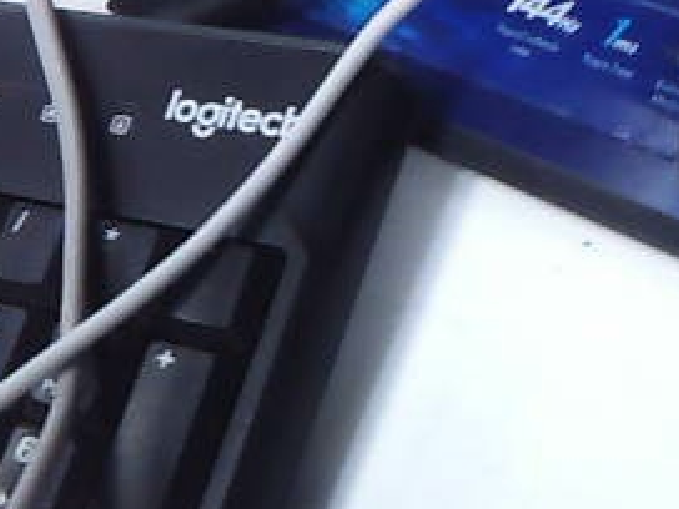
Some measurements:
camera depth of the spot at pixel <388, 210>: 21.6 centimetres
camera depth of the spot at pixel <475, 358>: 19.7 centimetres
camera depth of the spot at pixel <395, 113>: 20.1 centimetres
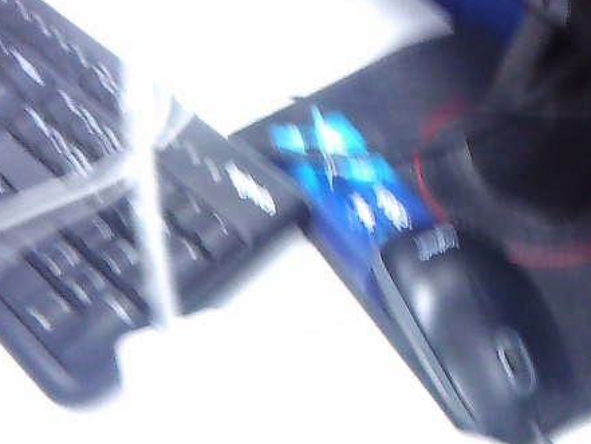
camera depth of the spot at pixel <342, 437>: 25.9 centimetres
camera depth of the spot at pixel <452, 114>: 38.2 centimetres
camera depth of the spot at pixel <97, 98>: 34.6 centimetres
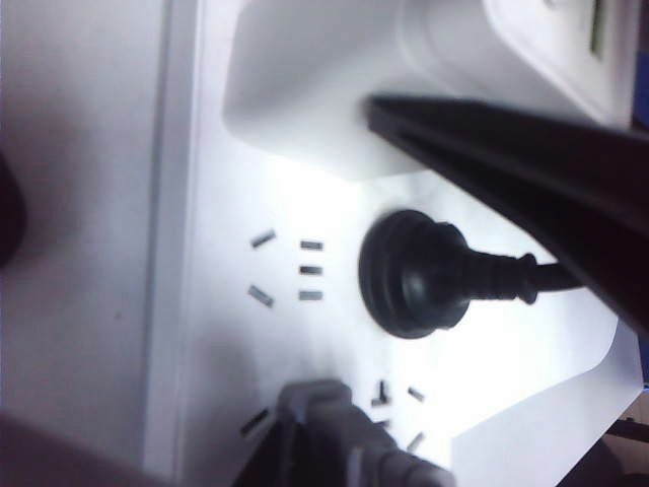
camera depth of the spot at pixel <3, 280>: 9.4 centimetres
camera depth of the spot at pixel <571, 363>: 25.5 centimetres
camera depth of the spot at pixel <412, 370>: 12.6 centimetres
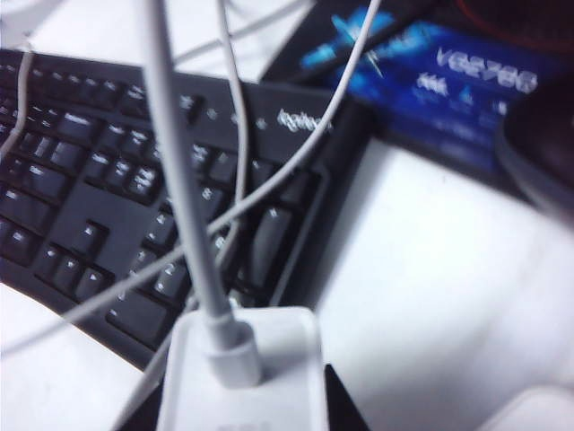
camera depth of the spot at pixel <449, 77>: 18.6 centimetres
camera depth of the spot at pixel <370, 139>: 19.9 centimetres
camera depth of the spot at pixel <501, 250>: 15.6 centimetres
